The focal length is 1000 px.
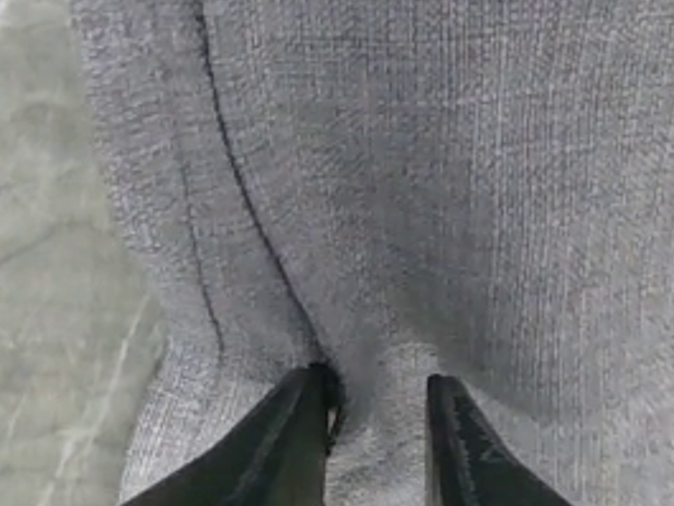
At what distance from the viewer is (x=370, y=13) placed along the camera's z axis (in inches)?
5.08

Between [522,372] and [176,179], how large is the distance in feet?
0.217

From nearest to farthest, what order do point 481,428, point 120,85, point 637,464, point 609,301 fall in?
point 481,428 < point 120,85 < point 609,301 < point 637,464

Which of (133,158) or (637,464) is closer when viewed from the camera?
(133,158)

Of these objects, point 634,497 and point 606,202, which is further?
point 634,497

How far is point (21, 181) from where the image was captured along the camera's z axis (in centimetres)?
14.5

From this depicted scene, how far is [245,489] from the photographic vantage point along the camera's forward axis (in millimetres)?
96

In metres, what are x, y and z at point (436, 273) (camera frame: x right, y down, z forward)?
(0.016, 0.003, 0.154)

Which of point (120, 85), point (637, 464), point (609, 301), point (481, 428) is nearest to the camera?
point (481, 428)

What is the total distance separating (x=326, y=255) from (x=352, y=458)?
45 mm

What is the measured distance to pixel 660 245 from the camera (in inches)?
5.94

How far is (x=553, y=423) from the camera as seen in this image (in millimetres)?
173

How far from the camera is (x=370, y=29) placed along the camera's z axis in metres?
0.130

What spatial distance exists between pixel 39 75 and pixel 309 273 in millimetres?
48

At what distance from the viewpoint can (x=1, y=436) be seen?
17.5cm

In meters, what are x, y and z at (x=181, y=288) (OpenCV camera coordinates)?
(-0.023, 0.005, 0.154)

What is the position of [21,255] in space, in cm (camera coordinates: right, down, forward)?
(-4.7, 0.0, 15.2)

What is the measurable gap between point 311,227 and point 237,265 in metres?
0.013

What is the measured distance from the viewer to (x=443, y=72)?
13.3 centimetres

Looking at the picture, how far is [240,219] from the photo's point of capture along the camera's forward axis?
0.485ft

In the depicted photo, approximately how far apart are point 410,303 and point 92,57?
6.0cm

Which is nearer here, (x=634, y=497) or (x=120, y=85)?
(x=120, y=85)

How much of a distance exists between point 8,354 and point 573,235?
9.2 cm
